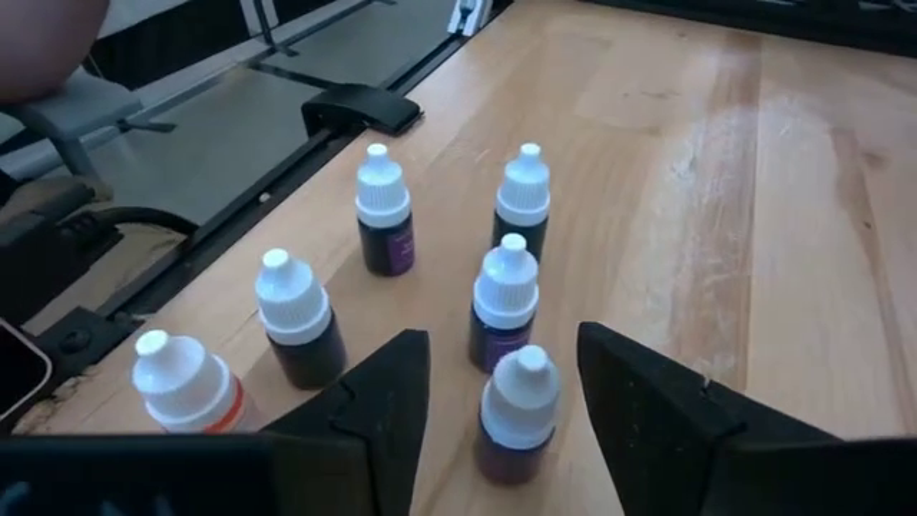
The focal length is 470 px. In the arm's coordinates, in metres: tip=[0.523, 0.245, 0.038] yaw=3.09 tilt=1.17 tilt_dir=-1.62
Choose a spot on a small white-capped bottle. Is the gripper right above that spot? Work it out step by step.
Small white-capped bottle: pixel (517, 413)
Spot straight below the gripper: (497, 414)
Offset right in the picture ≈ 0.001 m
Offset up in the picture ≈ -0.019 m
Picture right, in the arm's axes = (cos(yaw), sin(yaw)) = (cos(3.09), sin(3.09)) = (-0.999, 0.052)
Picture up, in the arm's axes = (-sin(yaw), cos(yaw)) = (-0.052, -0.999)
Move = offset right × picture right + offset up × picture up = 0.001 × (-0.999, 0.052) + (-0.019) × (-0.052, -0.999) = (0.000, 0.019) m
Goal = tip + move = (0.523, 0.245) + (0.000, 0.019) = (0.523, 0.264) m
Distance to move = √(0.000² + 0.019²) = 0.019 m
Lined up (within 0.02 m)? 0.019 < 0.02, so yes
